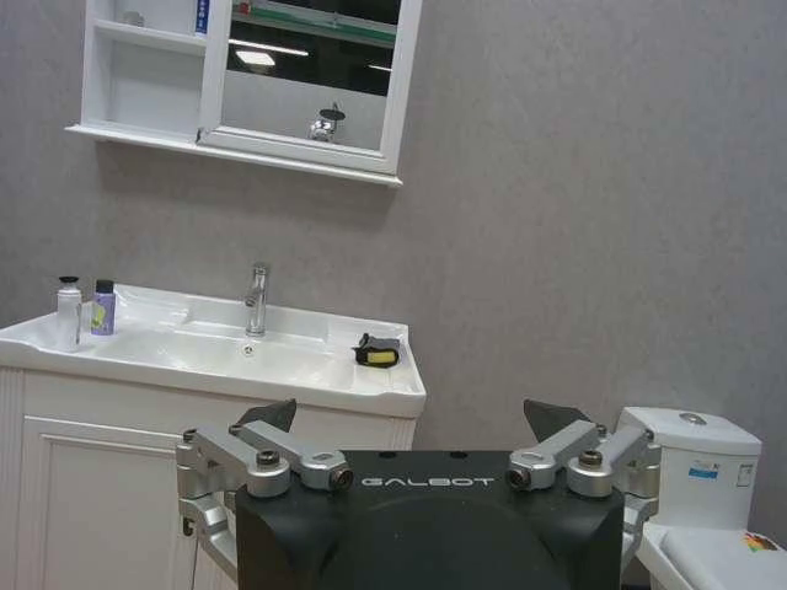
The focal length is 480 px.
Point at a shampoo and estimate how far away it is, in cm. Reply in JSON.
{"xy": [105, 309], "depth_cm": 106.0}
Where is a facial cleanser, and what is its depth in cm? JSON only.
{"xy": [69, 311], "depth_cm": 91.7}
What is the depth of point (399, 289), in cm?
133.7
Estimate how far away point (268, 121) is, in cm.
116.0
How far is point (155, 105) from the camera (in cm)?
121.6
